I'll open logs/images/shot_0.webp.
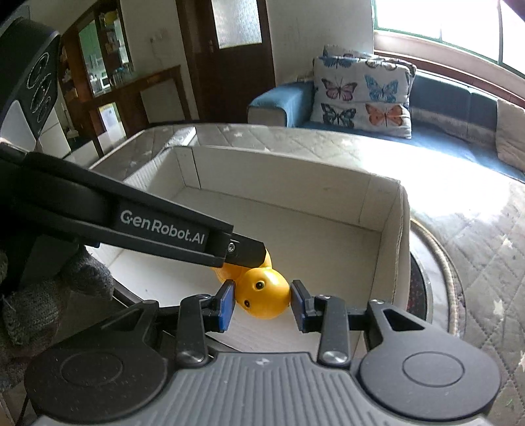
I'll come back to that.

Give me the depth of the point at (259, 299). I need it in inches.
4.7 inches
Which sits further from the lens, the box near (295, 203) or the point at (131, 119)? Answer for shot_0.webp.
the point at (131, 119)
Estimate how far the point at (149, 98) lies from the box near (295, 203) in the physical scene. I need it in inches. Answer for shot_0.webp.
108.9 inches
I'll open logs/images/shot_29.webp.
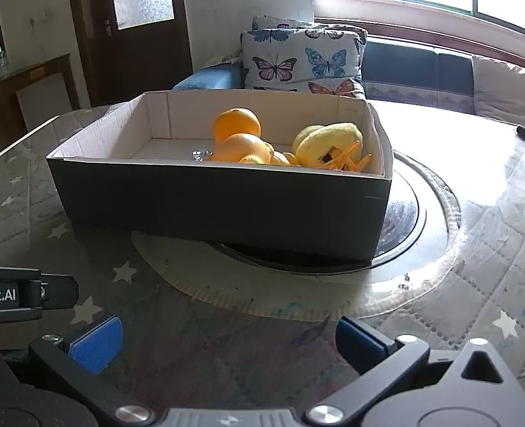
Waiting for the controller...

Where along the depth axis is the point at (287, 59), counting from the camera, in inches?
59.7 inches
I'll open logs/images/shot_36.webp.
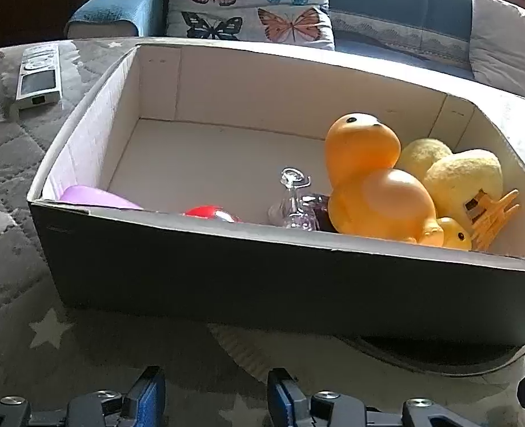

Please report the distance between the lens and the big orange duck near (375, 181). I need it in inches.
8.2 inches
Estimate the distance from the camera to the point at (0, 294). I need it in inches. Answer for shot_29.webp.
3.1 inches
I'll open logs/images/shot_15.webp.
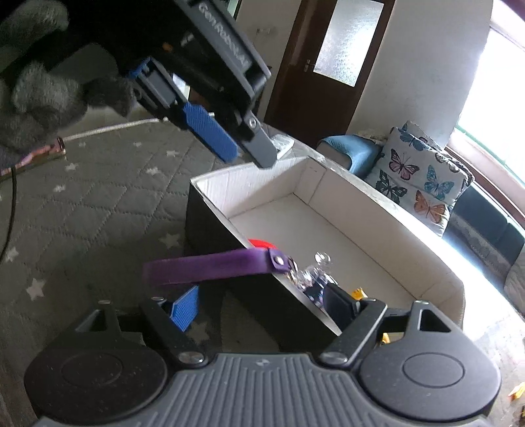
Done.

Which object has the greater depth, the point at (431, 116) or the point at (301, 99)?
the point at (301, 99)
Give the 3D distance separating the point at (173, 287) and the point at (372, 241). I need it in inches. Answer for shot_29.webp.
5.6 inches
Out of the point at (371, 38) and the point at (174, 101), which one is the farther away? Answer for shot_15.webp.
the point at (371, 38)
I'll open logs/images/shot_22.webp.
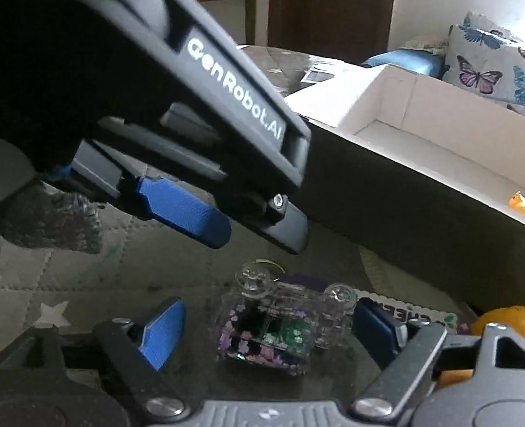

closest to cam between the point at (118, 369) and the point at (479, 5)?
the point at (118, 369)
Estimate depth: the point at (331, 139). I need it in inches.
7.8 inches
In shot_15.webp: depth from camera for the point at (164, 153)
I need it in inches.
14.1 inches
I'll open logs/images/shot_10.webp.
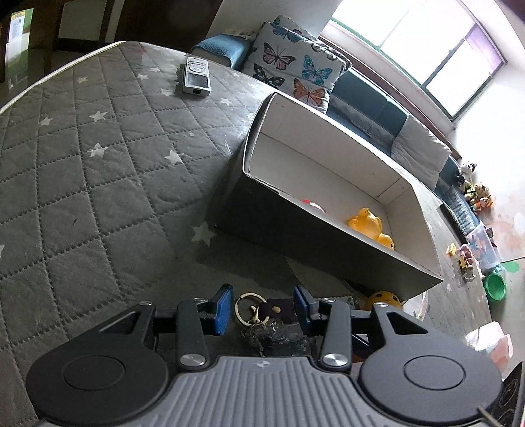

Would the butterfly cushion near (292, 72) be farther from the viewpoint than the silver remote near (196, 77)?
yes
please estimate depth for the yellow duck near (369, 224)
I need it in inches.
10.9 inches
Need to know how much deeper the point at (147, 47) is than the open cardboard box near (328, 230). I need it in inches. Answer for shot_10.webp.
7.7 inches
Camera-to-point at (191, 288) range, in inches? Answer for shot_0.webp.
8.8 inches
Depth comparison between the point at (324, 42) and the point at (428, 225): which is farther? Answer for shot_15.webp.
the point at (324, 42)
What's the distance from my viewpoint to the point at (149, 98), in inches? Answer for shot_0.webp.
89.2 inches
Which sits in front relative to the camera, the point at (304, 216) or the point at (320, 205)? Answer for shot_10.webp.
the point at (304, 216)
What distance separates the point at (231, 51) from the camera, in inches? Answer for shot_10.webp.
37.5 inches
